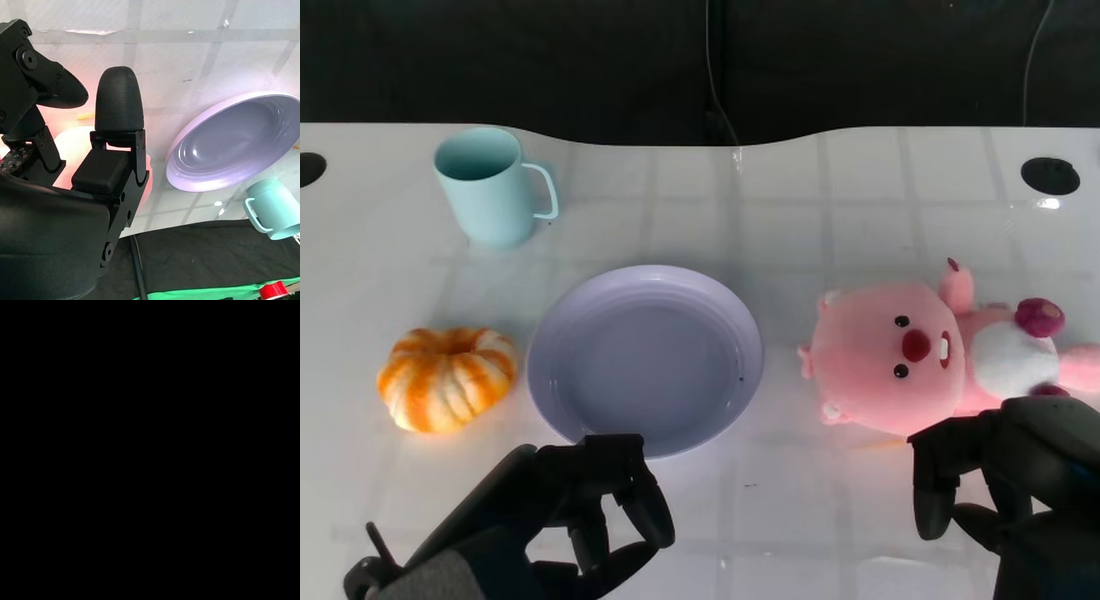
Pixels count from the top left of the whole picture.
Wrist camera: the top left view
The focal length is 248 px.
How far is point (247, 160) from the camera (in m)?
0.394
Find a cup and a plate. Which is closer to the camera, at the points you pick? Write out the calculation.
Cup: at (279, 213), depth ~ 43.0 cm
Plate: at (239, 144), depth ~ 37.6 cm
Depths: 37.6 < 43.0
Answer: plate
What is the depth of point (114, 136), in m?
0.133
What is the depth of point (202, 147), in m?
0.366
